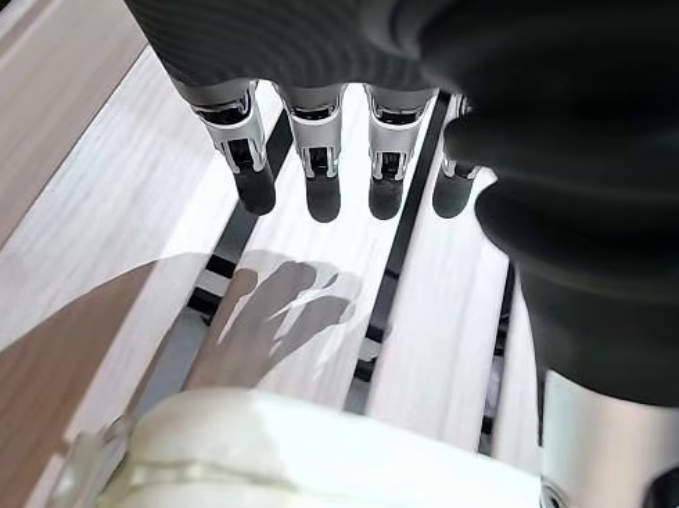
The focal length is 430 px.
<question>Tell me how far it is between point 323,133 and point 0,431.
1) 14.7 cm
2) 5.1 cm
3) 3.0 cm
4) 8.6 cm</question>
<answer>1)</answer>
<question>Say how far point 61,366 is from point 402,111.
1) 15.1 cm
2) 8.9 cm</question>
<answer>1)</answer>
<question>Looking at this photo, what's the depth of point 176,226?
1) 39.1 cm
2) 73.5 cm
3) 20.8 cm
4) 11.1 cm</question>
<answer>3)</answer>
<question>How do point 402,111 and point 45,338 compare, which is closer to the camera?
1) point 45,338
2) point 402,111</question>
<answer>2)</answer>
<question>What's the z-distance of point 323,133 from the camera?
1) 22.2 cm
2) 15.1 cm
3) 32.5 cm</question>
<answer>2)</answer>
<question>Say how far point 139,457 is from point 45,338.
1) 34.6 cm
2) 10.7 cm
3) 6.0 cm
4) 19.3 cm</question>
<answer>3)</answer>
